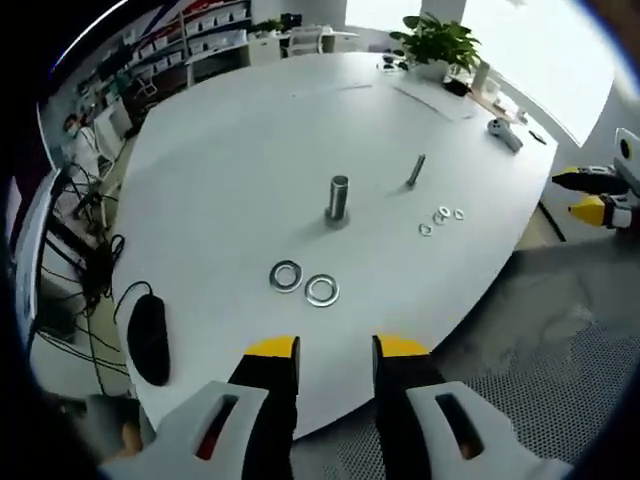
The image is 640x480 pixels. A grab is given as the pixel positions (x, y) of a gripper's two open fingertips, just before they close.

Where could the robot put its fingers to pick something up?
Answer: [[324, 194], [352, 205]]

